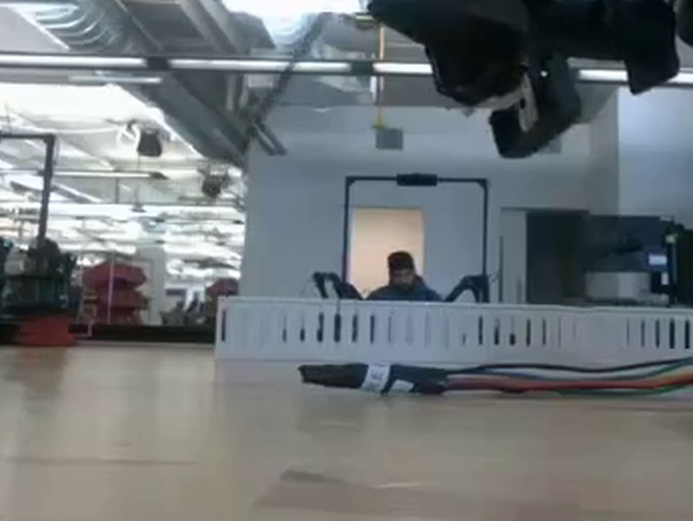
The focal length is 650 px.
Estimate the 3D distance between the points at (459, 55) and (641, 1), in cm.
12.6
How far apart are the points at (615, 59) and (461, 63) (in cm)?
12.2
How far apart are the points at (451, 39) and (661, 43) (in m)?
0.15
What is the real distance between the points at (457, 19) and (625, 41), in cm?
13.1
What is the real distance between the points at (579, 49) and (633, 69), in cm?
6.2
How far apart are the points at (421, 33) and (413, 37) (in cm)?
0.5
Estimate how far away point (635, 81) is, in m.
0.44
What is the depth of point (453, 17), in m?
0.33
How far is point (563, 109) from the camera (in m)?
0.32
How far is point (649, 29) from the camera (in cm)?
40.4
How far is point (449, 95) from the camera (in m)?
0.42
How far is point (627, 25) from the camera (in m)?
0.39
